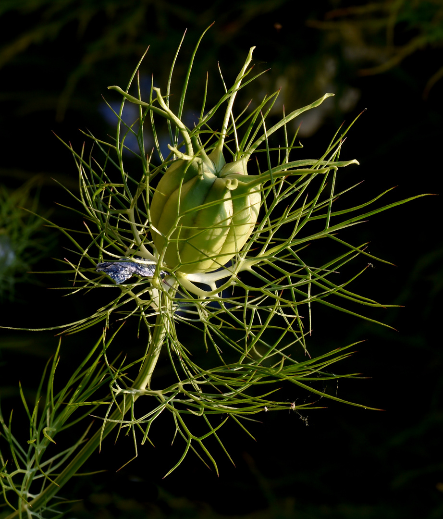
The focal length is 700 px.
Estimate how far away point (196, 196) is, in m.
0.126
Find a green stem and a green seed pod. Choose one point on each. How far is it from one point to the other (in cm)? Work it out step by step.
Green stem: pixel (108, 424), depth ~ 14.1 cm
Green seed pod: pixel (203, 213), depth ~ 12.6 cm
Gap in the image plane ~ 4.6 cm
Depth gap = 14.1 - 12.6 = 1.5 cm
Distance = sqrt(gap in the image plane**2 + depth gap**2) = sqrt(4.6**2 + 1.5**2) = 4.8 cm
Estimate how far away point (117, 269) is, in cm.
13.3
